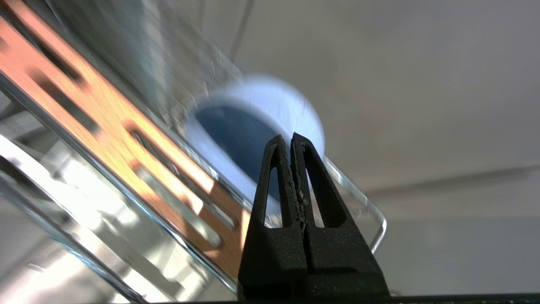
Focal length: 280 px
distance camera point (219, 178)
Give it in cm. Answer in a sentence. Point (219, 178) lies at roughly 18.3 cm from the camera.
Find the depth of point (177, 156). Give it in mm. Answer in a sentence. Point (177, 156) lies at roughly 182 mm from the camera.
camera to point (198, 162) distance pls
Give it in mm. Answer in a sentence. The camera sees point (198, 162) at a depth of 183 mm.
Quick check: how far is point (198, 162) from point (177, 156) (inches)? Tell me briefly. Straight-line distance, point (198, 162) to point (177, 156): 0.6 in.
